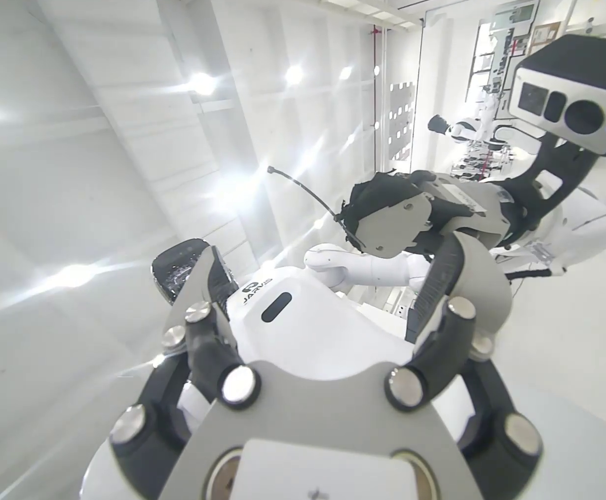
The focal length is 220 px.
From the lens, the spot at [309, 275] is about 0.49 meters away.
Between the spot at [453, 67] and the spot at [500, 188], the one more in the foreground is the spot at [500, 188].
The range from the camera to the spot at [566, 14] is 1.20 meters.
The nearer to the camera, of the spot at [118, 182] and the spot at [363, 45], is the spot at [118, 182].
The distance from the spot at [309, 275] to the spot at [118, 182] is 4.46 meters.
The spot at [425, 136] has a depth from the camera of 5.83 meters.
